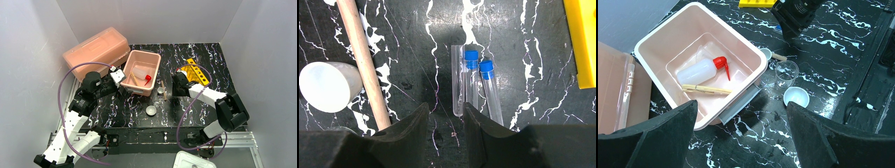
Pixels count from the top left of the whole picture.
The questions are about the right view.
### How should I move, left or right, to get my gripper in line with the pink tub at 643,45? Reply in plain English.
Compared with the jaws, the pink tub at 643,45 is off to the left.

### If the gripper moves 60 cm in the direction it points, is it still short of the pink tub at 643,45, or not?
No

